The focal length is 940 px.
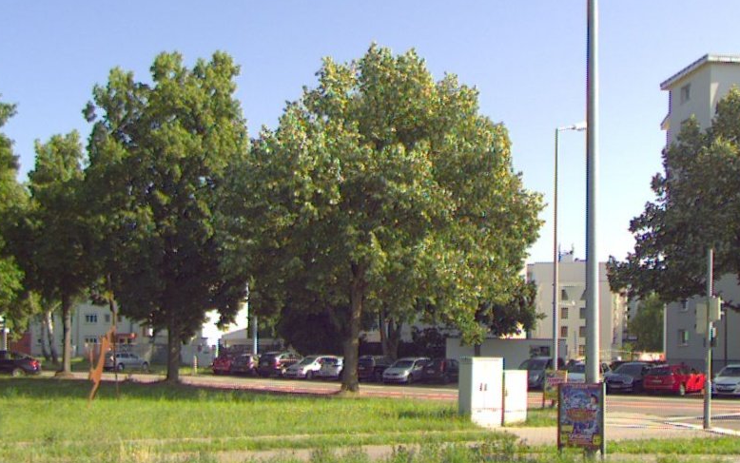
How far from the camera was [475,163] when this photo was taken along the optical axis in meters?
30.9

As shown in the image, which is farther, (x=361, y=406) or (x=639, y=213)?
(x=639, y=213)

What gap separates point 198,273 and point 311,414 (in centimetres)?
1828

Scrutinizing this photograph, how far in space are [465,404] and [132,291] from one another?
18570 mm

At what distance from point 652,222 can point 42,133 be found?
37053 millimetres

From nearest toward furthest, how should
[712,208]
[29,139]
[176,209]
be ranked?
[176,209] → [29,139] → [712,208]

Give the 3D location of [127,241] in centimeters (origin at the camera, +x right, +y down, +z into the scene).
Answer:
(-927, 40, 3558)

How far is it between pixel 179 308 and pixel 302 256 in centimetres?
685

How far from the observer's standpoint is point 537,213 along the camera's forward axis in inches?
1349

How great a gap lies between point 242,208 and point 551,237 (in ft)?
35.7

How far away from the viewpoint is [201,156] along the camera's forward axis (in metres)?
37.7

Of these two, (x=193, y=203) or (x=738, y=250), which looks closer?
(x=193, y=203)

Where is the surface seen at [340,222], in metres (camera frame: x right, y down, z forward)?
(-0.93, -0.22, 28.97)

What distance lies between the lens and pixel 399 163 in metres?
28.5

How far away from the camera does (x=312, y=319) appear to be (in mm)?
76605

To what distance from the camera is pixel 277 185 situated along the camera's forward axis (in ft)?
107

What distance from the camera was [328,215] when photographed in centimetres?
3113

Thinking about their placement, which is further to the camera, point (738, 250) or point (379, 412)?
point (738, 250)

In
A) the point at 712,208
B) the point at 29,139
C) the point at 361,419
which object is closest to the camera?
the point at 361,419

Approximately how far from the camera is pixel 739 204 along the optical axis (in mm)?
54238

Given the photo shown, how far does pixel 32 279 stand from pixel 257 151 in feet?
68.0

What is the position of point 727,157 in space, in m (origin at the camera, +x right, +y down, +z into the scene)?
(19.86, -3.83, 54.41)

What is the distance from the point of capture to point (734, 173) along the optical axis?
53710 mm
